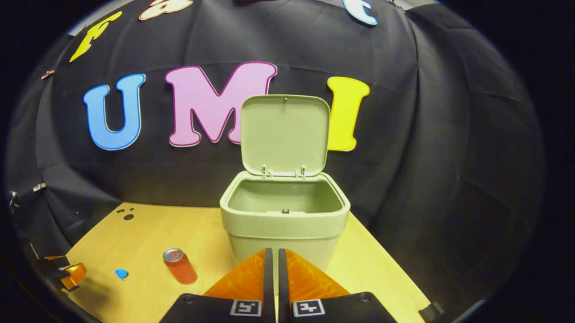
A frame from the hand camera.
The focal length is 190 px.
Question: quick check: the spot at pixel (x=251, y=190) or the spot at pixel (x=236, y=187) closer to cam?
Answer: the spot at pixel (x=236, y=187)

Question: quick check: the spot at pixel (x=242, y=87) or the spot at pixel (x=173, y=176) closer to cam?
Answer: the spot at pixel (x=242, y=87)

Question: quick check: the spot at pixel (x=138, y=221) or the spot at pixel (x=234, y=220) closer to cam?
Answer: the spot at pixel (x=234, y=220)

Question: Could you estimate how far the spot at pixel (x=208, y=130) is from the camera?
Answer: around 53.5 centimeters

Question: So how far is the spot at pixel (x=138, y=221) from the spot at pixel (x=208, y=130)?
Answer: around 53.5 centimeters

